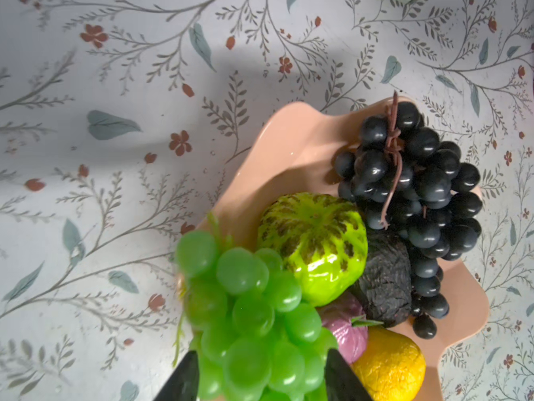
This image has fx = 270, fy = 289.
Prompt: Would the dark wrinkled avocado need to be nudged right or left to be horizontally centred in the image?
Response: Left.

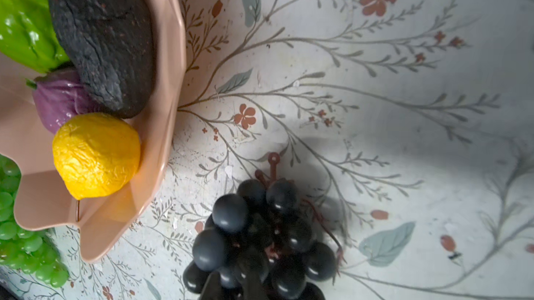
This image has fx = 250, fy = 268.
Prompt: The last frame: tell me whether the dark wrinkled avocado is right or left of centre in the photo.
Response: Left.

